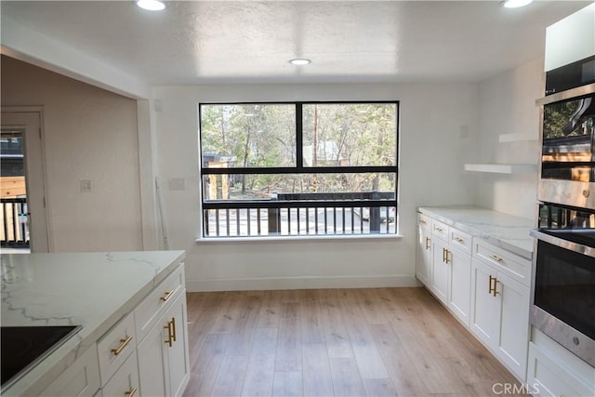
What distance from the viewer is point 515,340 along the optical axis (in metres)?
2.24

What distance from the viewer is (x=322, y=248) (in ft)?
13.3

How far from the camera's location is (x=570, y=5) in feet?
6.08

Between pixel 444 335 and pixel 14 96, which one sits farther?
pixel 14 96

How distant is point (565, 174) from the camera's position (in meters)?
1.75

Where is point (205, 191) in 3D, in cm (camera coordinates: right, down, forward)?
(-104, -7, 406)

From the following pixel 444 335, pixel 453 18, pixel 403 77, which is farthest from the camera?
pixel 403 77

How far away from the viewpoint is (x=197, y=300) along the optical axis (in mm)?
3789

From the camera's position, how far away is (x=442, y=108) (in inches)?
155

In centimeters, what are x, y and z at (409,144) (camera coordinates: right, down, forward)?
(123, -59, 395)

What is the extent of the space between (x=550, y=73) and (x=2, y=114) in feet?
15.9

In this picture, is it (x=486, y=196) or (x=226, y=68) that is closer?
(x=226, y=68)

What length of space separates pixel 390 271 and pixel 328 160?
145cm

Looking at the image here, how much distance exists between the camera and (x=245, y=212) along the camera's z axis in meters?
4.07

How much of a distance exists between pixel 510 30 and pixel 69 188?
4.23 metres

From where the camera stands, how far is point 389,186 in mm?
4078

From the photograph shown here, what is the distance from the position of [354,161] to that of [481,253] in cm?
176

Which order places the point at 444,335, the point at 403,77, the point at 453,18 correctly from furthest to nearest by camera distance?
the point at 403,77 > the point at 444,335 > the point at 453,18

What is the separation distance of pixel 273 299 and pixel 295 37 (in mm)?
2567

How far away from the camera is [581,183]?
1650 mm

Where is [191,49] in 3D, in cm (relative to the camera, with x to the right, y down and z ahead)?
(-76, -106, 255)

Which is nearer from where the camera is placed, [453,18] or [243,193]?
[453,18]

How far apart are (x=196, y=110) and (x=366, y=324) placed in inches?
109
